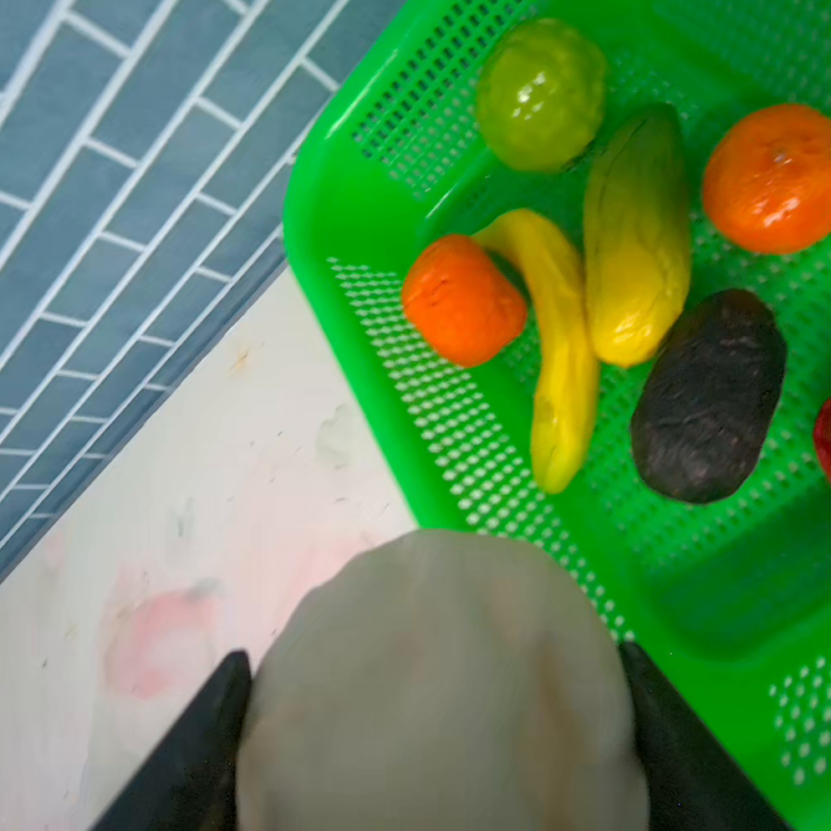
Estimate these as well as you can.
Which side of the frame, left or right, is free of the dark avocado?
left

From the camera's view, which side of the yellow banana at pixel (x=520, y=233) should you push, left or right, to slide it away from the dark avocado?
right

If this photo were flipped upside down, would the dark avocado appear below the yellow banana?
no

